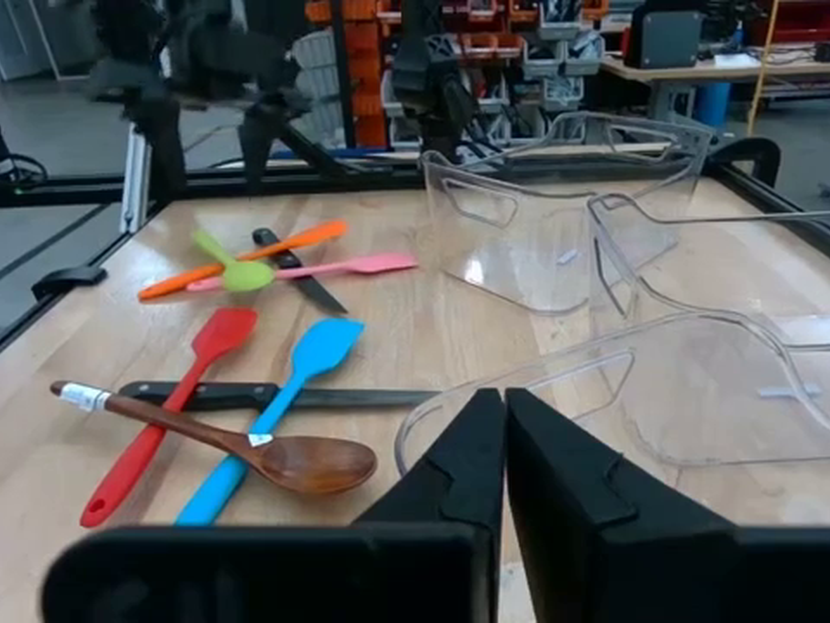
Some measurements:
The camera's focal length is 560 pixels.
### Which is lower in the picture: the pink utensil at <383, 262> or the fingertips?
The fingertips

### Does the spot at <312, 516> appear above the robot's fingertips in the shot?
No

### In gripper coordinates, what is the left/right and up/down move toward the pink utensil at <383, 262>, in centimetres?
7.2 centimetres to the left, 8.8 centimetres down

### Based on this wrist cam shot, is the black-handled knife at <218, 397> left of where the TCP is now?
Yes

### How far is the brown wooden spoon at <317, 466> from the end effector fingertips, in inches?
Roughly 8.2 inches

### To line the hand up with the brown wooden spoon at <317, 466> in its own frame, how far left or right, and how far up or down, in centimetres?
7.8 centimetres to the left, 12.2 centimetres down

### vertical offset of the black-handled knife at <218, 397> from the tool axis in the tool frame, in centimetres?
12.2 centimetres down

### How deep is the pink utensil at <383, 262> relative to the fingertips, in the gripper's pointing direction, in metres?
Roughly 0.432 metres

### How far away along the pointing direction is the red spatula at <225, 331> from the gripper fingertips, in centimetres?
Roughly 29.0 centimetres

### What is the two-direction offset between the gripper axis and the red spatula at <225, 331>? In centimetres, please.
17.6 centimetres to the left, 10.3 centimetres down

